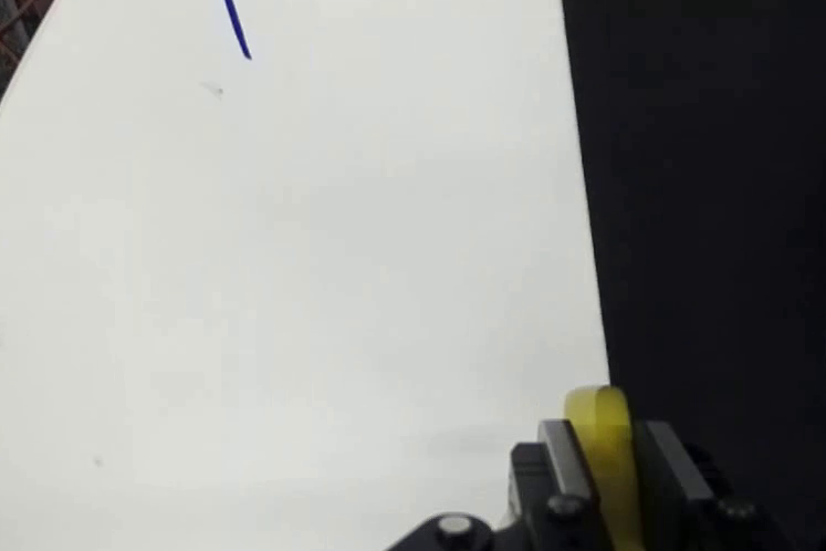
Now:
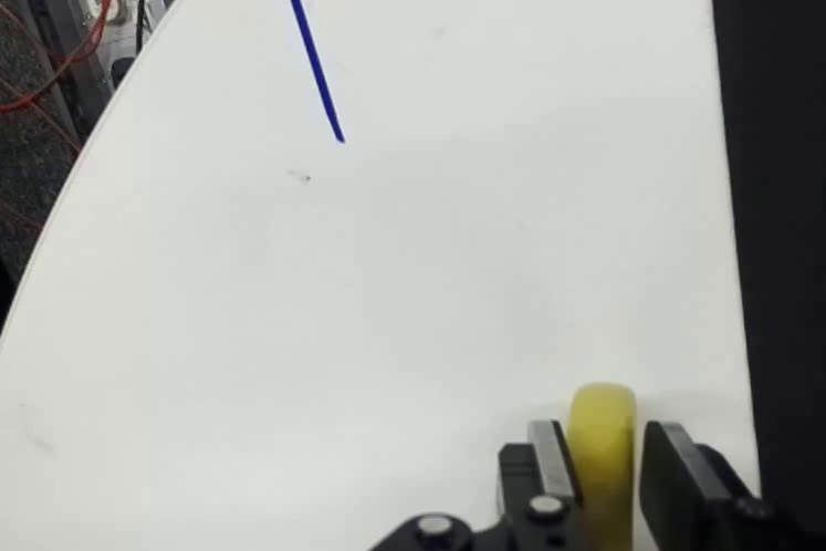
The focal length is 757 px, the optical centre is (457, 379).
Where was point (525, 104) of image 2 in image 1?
[404, 33]
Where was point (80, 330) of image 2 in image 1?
[22, 229]
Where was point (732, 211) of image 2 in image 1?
[577, 133]
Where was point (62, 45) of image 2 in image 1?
out of view
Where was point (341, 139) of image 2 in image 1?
[249, 58]
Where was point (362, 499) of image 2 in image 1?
[274, 388]
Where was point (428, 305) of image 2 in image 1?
[327, 212]
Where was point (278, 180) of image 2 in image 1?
[194, 95]
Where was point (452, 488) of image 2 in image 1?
[351, 378]
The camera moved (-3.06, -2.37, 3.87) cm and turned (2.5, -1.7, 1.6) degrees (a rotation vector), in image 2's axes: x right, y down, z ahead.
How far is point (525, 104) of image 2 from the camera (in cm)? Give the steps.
In image 1: (404, 33)
Lens distortion: small
Corrected for the turn = (404, 33) rotated by (-2.5, 1.7, -1.6) degrees = (418, 74)
Disparity in x = 418 - 525 = -107 px
Pixels from centre = 418 - 457 = -39 px
Depth = (focal length * move right - pixels from centre * move ahead) / disparity = (757 * (-3.06) - (-39) * 3.87) / (-107) = (-2316.42 - (-150.93)) / (-107) = -2165.49 / (-107) = 20.2 cm
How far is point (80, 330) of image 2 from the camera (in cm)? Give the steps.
In image 1: (22, 229)
Lens distortion: small
Corrected for the turn = (22, 229) rotated by (-2.5, 1.7, -1.6) degrees = (51, 277)
Disparity in y = 277 - 330 = -53 px
Pixels from centre = 277 - 379 = -102 px
Depth = (focal length * move down - pixels from centre * move ahead) / disparity = (757 * (-2.37) - (-102) * 3.87) / (-53) = (-1794.09 - (-394.74)) / (-53) = -1399.35 / (-53) = 26.4 cm
